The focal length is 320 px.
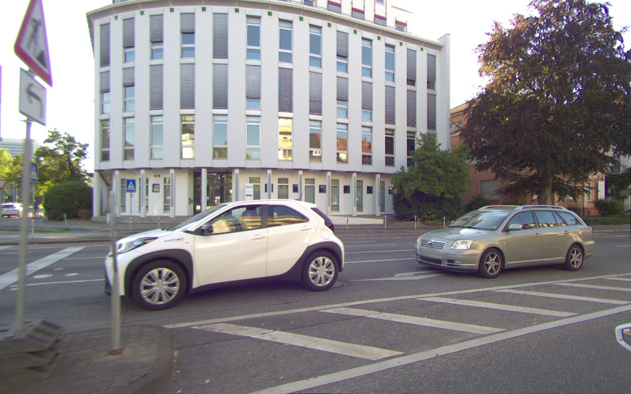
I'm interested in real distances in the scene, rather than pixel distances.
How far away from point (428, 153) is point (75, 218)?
2789cm

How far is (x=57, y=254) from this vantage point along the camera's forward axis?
924cm

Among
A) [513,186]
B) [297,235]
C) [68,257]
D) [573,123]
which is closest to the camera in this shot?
[297,235]

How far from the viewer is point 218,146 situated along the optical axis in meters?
29.4

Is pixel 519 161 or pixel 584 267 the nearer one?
pixel 584 267

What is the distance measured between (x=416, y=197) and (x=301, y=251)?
22.7 metres

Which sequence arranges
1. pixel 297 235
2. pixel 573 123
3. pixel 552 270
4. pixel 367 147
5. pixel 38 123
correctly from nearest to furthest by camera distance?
pixel 38 123 → pixel 297 235 → pixel 552 270 → pixel 573 123 → pixel 367 147

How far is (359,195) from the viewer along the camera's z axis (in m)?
29.1

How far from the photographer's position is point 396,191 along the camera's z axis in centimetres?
2698

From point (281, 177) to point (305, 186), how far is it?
2.17m

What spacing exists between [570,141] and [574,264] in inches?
766

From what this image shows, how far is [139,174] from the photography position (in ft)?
79.9

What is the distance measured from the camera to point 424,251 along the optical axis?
7117mm

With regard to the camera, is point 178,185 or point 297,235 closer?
point 297,235

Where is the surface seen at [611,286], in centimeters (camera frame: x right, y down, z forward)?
(536, 153, 591)

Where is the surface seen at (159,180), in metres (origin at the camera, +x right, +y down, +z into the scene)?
(-12.50, -1.45, 25.55)

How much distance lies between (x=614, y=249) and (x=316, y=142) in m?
23.7

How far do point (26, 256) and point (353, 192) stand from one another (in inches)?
838

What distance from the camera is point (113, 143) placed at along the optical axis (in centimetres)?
2486

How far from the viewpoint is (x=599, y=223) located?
25360 mm

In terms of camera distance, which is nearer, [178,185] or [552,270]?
[552,270]

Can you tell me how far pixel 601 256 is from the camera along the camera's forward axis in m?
9.51

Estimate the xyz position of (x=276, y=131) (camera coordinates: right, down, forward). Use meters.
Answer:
(-3.16, -4.98, 24.55)
